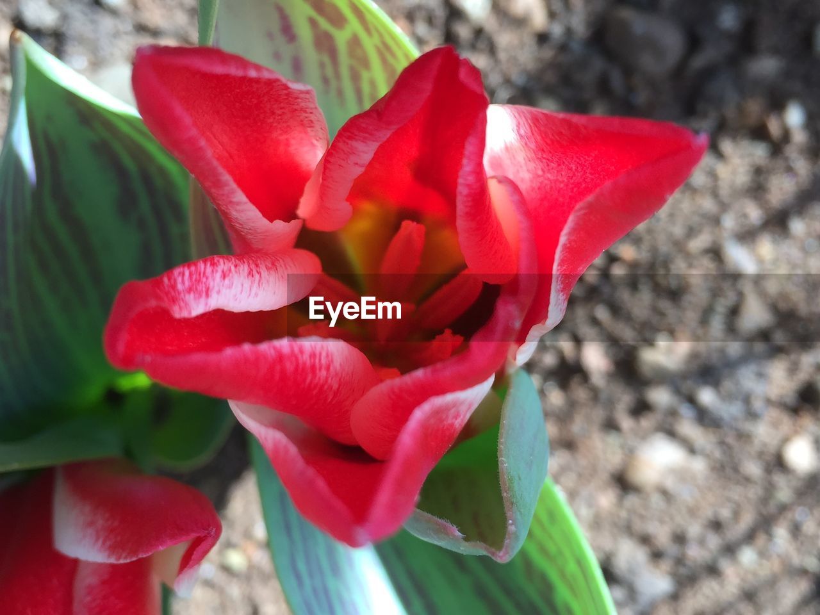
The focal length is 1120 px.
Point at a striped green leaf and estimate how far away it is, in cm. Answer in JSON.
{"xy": [489, 482], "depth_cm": 19.0}
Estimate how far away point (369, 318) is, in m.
0.19
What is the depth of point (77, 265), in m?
0.23
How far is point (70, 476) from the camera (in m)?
0.21
